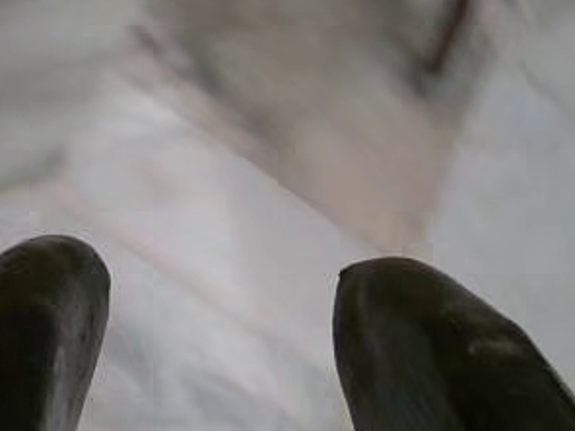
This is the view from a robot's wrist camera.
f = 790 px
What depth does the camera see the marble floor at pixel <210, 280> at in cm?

around 67.3 cm

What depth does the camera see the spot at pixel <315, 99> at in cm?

around 72.8 cm

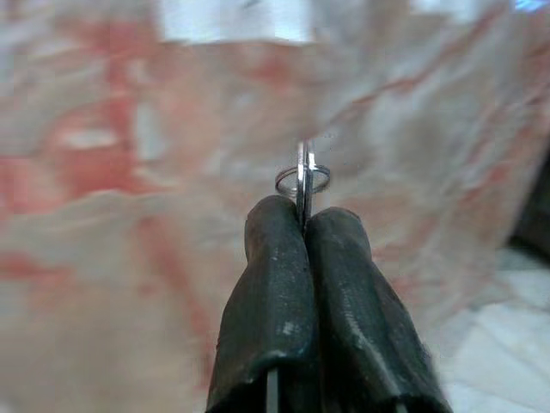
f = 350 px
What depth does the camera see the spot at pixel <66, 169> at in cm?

around 20.8 cm

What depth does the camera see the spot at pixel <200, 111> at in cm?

around 24.0 cm

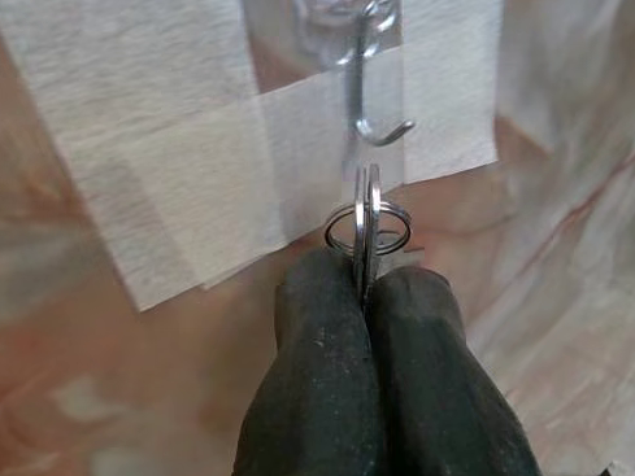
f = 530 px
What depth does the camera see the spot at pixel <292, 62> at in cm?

around 10.0 cm

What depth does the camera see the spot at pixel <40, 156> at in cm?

around 8.2 cm

